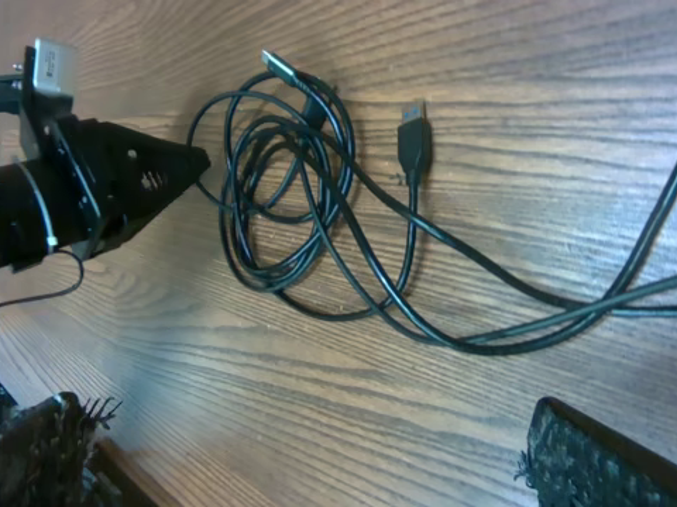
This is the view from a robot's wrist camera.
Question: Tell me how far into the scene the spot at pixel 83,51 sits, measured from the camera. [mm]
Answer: 547

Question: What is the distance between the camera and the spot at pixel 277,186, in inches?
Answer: 12.8

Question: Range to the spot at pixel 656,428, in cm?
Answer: 18.7

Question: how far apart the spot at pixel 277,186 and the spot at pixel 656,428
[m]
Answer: 0.249

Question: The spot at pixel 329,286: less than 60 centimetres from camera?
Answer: Yes.

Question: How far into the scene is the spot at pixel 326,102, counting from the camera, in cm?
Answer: 28.5

